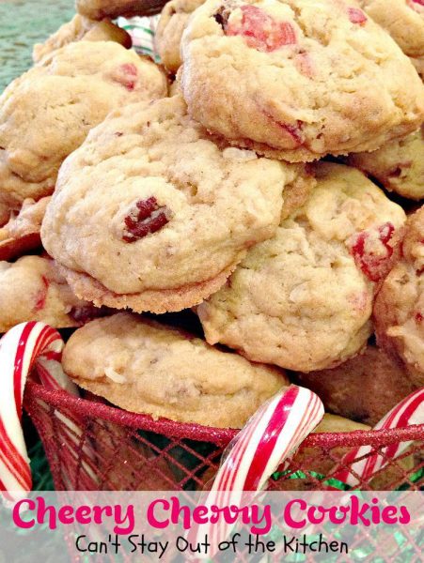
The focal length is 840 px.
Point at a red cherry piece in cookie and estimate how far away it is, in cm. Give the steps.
Position in the image: (261, 30)
Endpoints: (228, 22), (295, 40)
Span in the image = sqrt((295 - 228)**2 + (40 - 22)**2) = 69 px
True span ~ 1.8 cm
Distance = focal length * true span / span in the image = 840 * 1.8 / 69 = 21.9 cm
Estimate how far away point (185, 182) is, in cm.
22.2
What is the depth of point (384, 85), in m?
0.221
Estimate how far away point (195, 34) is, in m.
0.228
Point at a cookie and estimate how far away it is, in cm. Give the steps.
Position in the image: (158, 210)
Endpoints: (45, 244), (299, 167)
Span in the image = sqrt((299 - 45)**2 + (244 - 167)**2) = 265 px
True span ~ 6.9 cm
Distance = focal length * true span / span in the image = 840 * 6.9 / 265 = 21.9 cm
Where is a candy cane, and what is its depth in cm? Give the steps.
Position in the image: (260, 451)
Endpoints: (195, 540), (307, 389)
Span in the image = sqrt((307 - 195)**2 + (540 - 389)**2) = 188 px
True span ~ 4.4 cm
Distance = focal length * true span / span in the image = 840 * 4.4 / 188 = 19.7 cm
